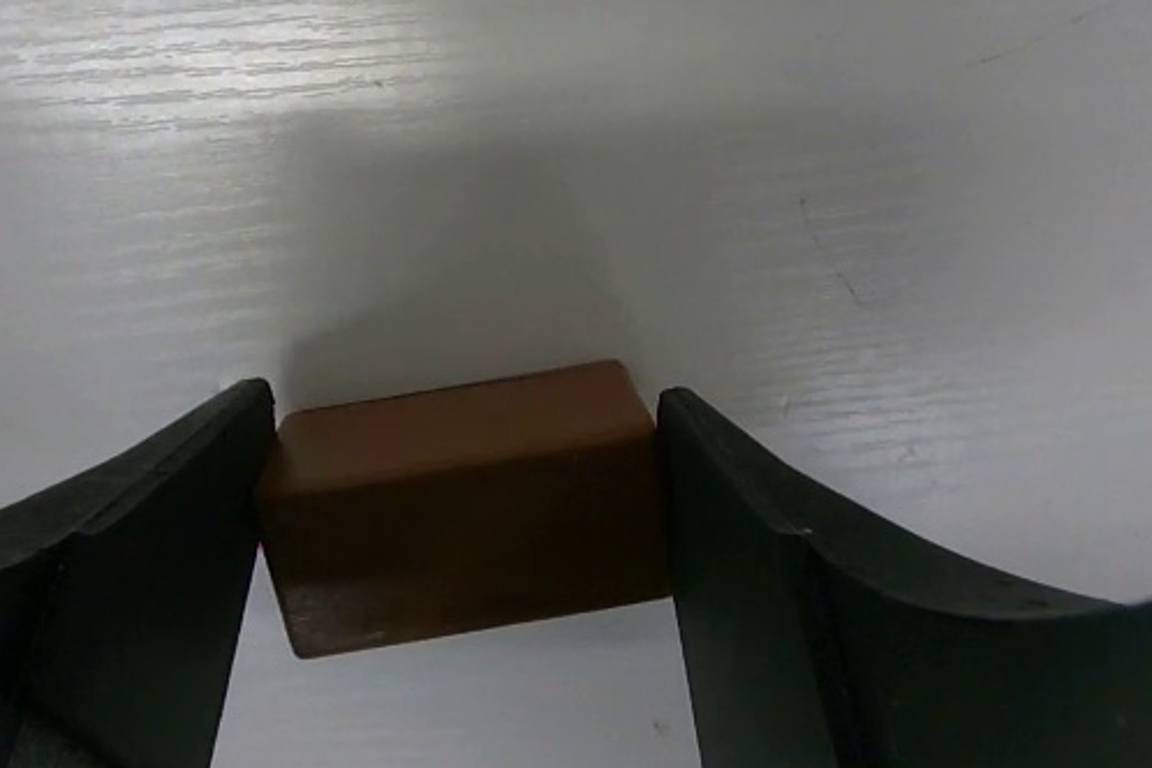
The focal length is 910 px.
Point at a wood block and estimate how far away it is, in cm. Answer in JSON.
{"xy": [486, 505], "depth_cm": 13.1}
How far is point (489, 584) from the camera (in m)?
0.13
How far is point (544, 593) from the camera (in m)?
0.14
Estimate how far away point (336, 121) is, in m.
0.14
